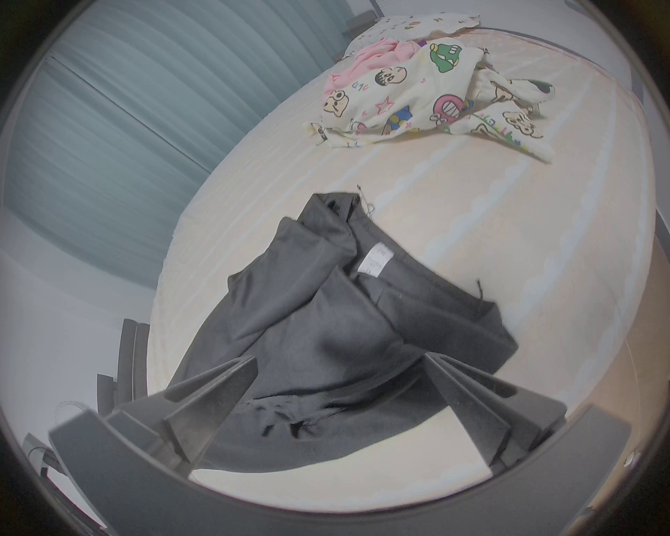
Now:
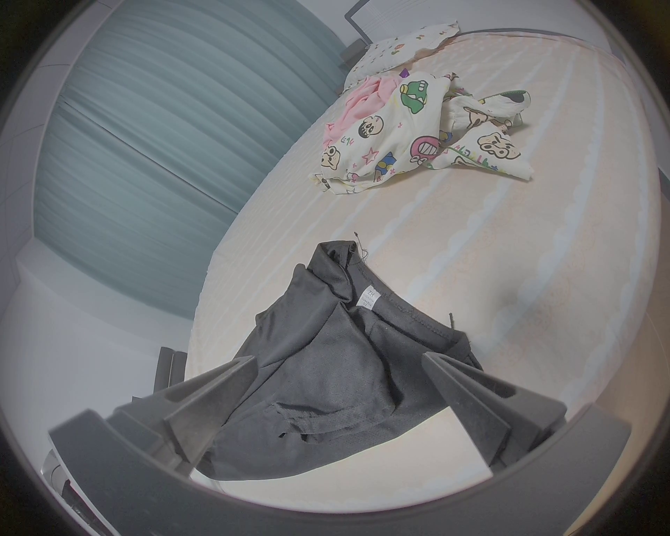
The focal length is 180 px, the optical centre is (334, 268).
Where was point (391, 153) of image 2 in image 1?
[408, 107]
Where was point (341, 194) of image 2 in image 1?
[339, 147]
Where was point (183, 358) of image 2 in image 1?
[146, 331]
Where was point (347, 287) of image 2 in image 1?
[350, 240]
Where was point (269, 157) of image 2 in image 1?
[252, 116]
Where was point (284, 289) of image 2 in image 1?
[265, 246]
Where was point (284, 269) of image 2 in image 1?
[264, 226]
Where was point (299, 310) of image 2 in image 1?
[284, 271]
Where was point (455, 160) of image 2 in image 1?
[477, 127]
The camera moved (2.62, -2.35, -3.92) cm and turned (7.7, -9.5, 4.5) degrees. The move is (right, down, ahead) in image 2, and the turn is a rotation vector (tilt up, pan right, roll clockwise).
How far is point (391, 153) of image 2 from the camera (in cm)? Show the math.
Match in image 1: (408, 107)
Lens distortion: too large to triangulate
Depth by eye ≈ 21.2 cm
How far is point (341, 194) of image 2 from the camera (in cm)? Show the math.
Match in image 1: (339, 147)
Lens distortion: too large to triangulate
Depth by eye ≈ 32.1 cm
